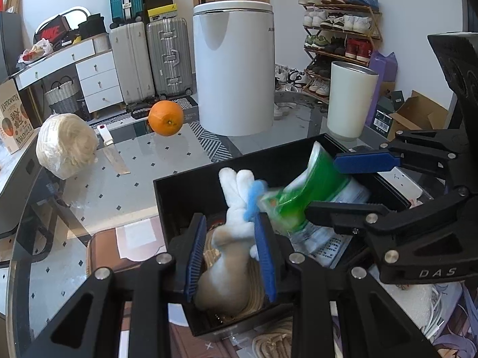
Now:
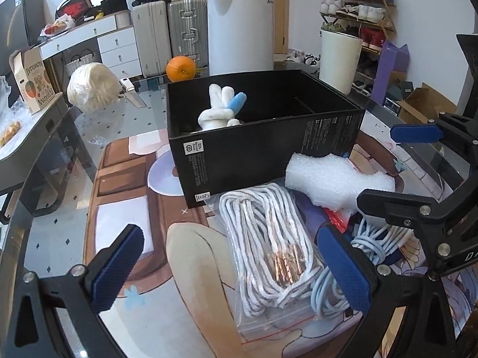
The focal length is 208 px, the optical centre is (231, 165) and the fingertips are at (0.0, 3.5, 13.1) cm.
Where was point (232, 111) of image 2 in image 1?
[254, 222]
